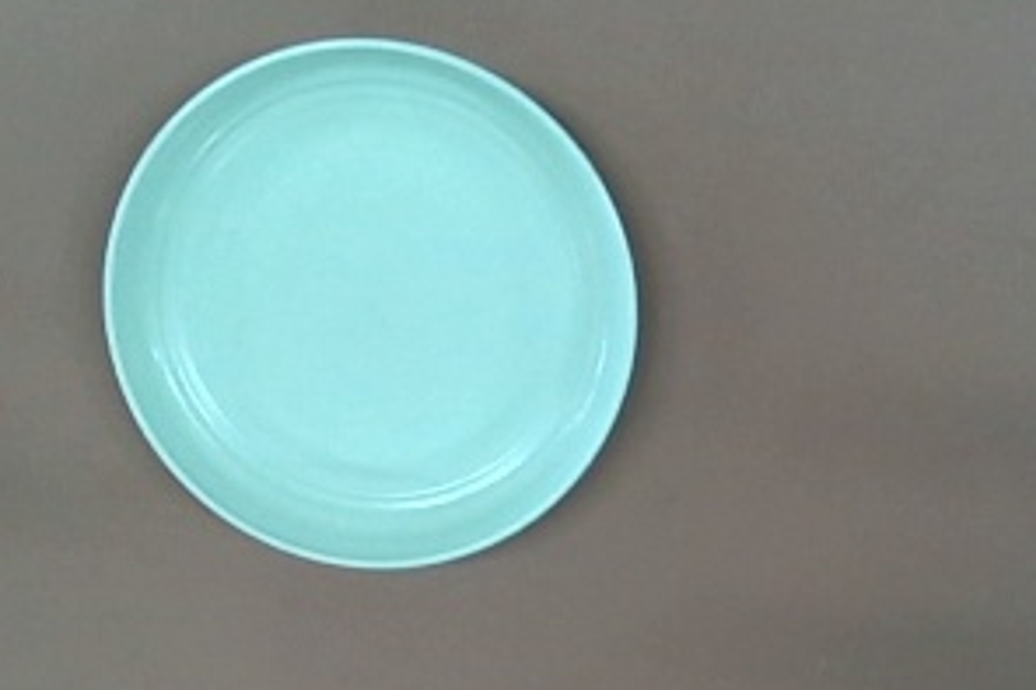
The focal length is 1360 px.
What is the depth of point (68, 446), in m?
0.554
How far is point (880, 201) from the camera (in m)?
0.505
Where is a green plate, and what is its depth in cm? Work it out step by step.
Pixel: (372, 299)
Endpoints: (106, 304), (638, 304)
Span in pixels = 638 - 106 = 532 px
Real span ~ 19.9 cm
Depth = focal length * real span / span in pixels = 1360 * 19.9 / 532 = 50.9 cm
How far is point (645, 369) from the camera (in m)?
0.531
